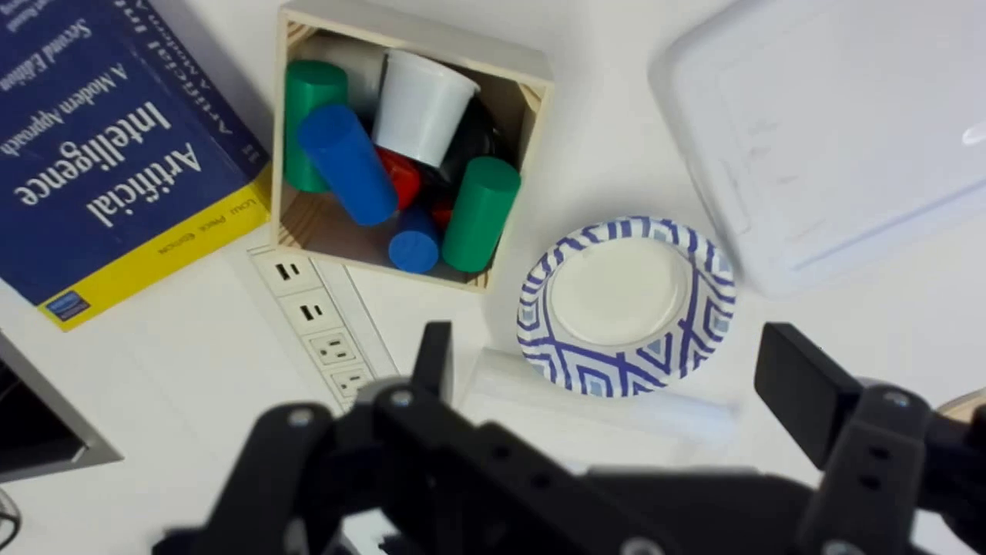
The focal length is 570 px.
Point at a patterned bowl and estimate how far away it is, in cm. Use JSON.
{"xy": [616, 296], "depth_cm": 41.7}
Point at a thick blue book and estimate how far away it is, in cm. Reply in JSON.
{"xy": [108, 146], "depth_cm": 30.9}
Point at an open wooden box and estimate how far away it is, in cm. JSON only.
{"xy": [416, 35], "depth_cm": 28.0}
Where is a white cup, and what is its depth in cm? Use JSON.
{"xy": [425, 109], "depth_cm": 27.0}
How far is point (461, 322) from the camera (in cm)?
43.5
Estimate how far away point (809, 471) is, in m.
0.54
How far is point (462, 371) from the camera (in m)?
0.46
